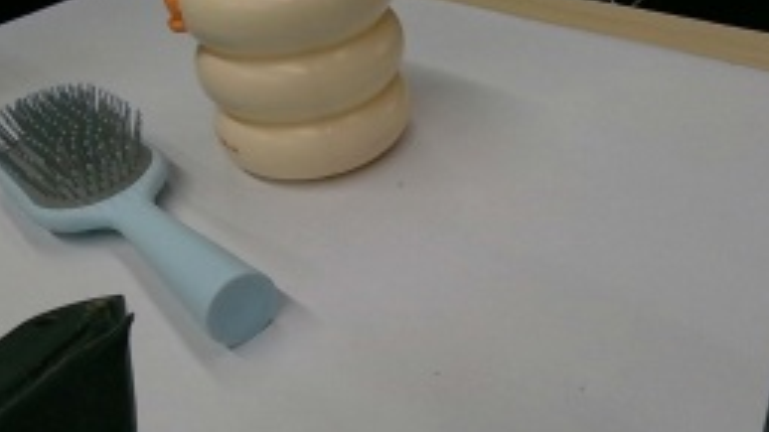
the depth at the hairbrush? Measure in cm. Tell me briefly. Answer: Seen from the camera, the hairbrush lies at a depth of 30.9 centimetres.
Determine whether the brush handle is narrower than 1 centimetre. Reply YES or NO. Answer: NO.
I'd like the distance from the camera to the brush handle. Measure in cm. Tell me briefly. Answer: Seen from the camera, the brush handle lies at a depth of 23.3 centimetres.
